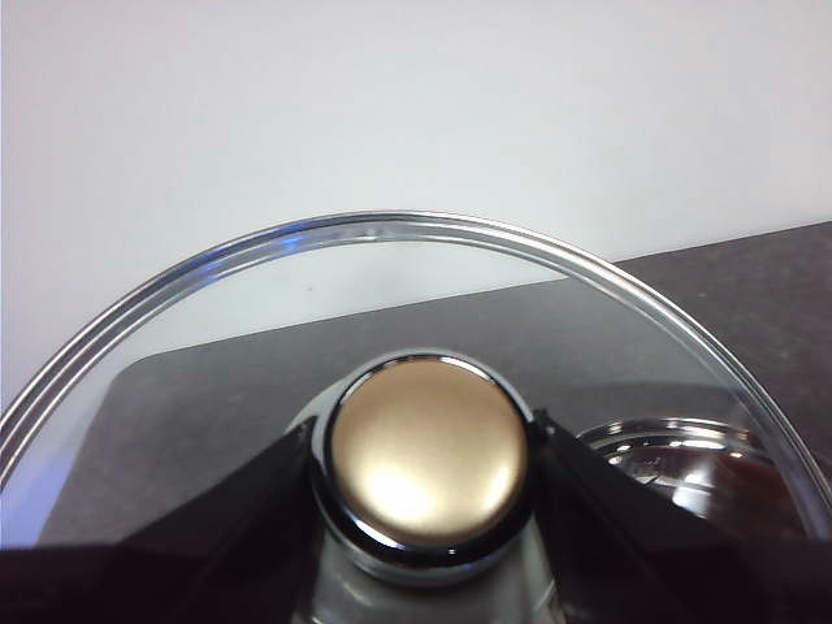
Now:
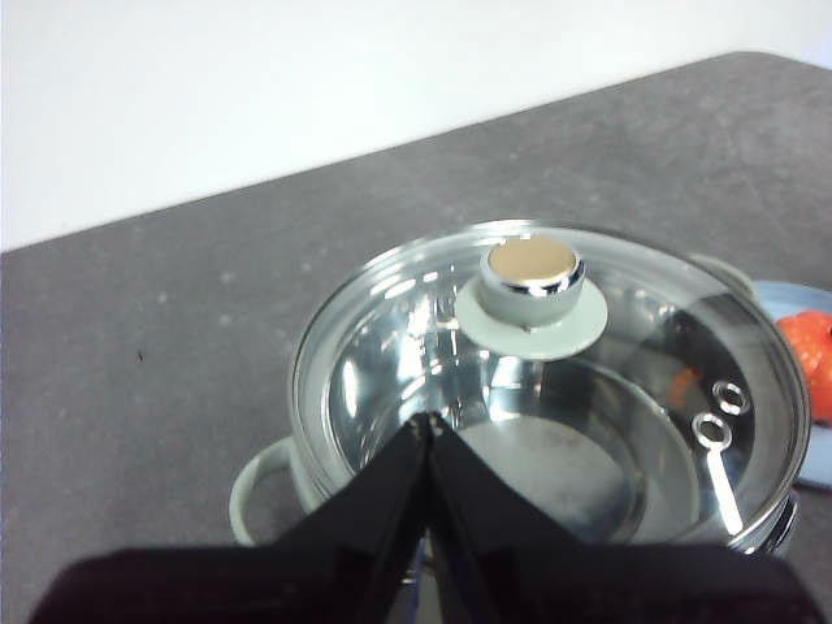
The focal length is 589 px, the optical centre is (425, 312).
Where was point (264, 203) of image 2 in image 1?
[466, 313]
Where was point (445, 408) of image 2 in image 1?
hidden
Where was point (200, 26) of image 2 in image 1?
[440, 173]
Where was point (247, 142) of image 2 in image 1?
[459, 260]
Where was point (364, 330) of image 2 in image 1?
hidden
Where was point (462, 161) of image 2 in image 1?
hidden
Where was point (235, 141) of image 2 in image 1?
[450, 259]
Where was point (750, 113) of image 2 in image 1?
out of view
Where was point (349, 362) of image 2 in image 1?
hidden
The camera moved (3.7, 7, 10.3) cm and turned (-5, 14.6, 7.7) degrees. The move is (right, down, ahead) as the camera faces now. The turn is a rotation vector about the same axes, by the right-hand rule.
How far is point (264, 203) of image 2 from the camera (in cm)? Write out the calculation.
In image 1: (466, 313)
Lens distortion: small
With the camera's turn undone = (466, 313) rotated by (5, -14.6, -7.7) degrees = (311, 266)
Disparity in y = 266 - 203 = 63 px
Pixels from centre = 266 - 312 = -46 px
Depth = (focal length * move down - pixels from centre * move ahead) / disparity = (589 * 7 - (-46) * 10.3) / 63 = (4123 - (-473.8)) / 63 = 4596.8 / 63 = 73.0 cm
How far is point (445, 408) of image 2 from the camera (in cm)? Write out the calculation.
In image 1: hidden, so can't triangulate
Estimated depth ~ 36.5 cm
